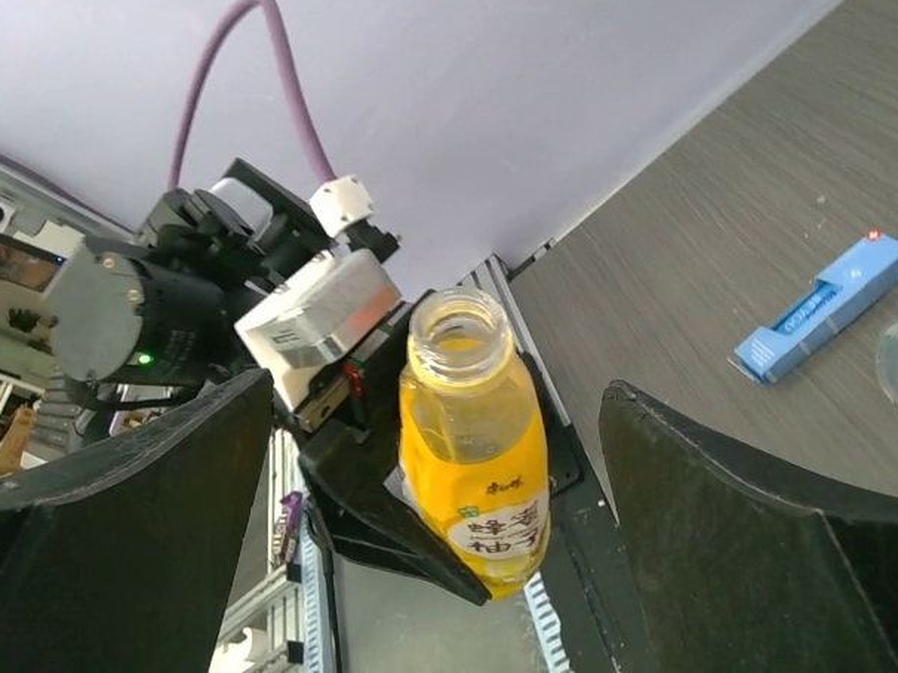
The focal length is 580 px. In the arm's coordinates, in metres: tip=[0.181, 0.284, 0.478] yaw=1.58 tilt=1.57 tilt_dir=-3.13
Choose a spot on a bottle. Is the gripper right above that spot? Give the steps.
Bottle: pixel (473, 446)
Spot straight below the gripper: (856, 651)
Error right in the image ≈ -0.018 m
Error up in the image ≈ 0.004 m
Image right, in the arm's axes = (cos(yaw), sin(yaw)) = (cos(1.58), sin(1.58)) = (-0.009, 1.000)
Image up, in the arm's axes = (-sin(yaw), cos(yaw)) = (-1.000, -0.009)
Move = error right × image right + error up × image up = -0.018 × (-0.009, 1.000) + 0.004 × (-1.000, -0.009) = (-0.004, -0.018) m
Target = tip + move = (0.181, 0.284) + (-0.004, -0.018) = (0.177, 0.266) m
Length of the move = √((-0.004)² + (-0.018)²) = 0.018 m
Lined up (within 0.02 m)? 0.018 < 0.02, so yes
